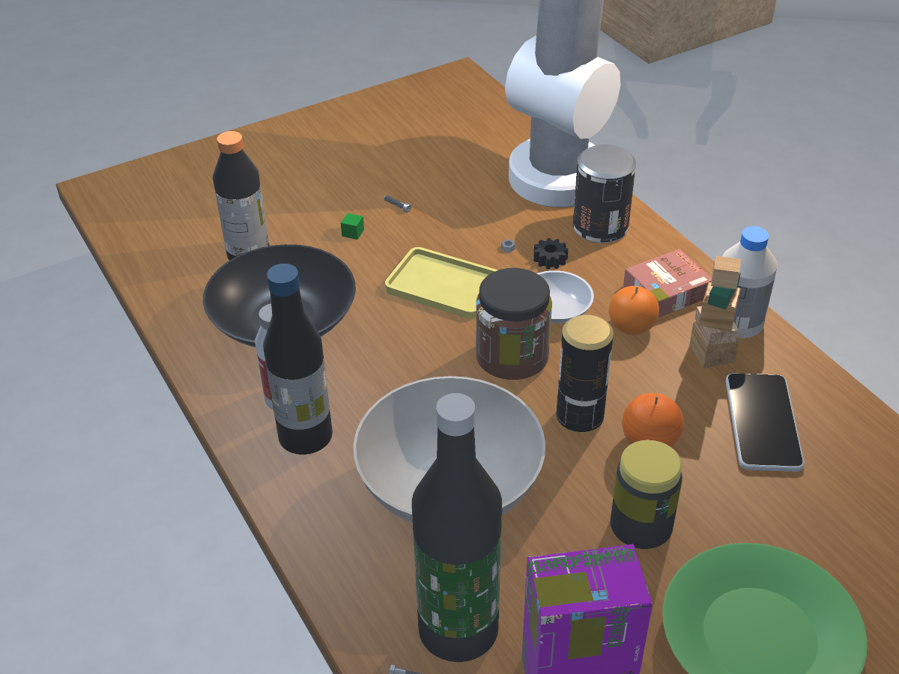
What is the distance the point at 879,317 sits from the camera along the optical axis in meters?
2.423

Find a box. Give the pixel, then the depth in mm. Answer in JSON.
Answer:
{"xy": [670, 280], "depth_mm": 1426}

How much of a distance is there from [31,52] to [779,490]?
2.745m

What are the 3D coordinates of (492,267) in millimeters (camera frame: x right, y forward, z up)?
(55, 1493, 89)

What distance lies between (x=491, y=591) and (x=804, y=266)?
1742 mm

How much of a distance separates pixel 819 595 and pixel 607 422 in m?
0.298

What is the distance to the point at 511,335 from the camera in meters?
1.287

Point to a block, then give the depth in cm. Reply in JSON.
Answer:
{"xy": [718, 314], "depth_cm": 130.1}

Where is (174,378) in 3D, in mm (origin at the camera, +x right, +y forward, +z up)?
(-320, 1352, -48)

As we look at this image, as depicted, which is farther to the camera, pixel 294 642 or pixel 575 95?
pixel 294 642

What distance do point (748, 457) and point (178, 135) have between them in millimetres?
2096

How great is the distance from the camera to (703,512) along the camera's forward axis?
1.198 m

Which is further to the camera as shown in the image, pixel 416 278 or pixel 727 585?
pixel 416 278

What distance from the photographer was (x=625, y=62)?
126.17 inches

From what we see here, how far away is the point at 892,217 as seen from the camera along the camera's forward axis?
8.775 feet

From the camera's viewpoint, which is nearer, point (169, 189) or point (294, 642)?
point (169, 189)

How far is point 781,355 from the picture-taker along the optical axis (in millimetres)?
1368

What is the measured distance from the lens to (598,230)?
150.9 centimetres

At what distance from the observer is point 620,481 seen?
3.681 feet
